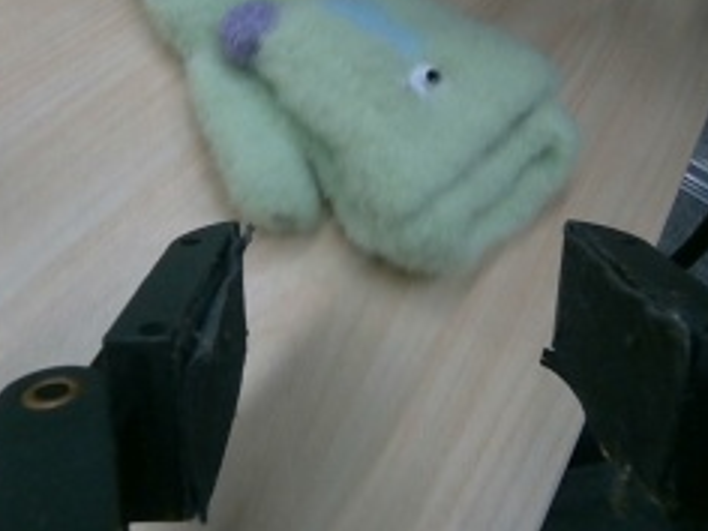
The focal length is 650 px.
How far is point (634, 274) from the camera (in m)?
0.083
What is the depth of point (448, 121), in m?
0.143
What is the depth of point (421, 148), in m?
0.136
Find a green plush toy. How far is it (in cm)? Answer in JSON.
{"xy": [379, 109], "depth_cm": 13.8}
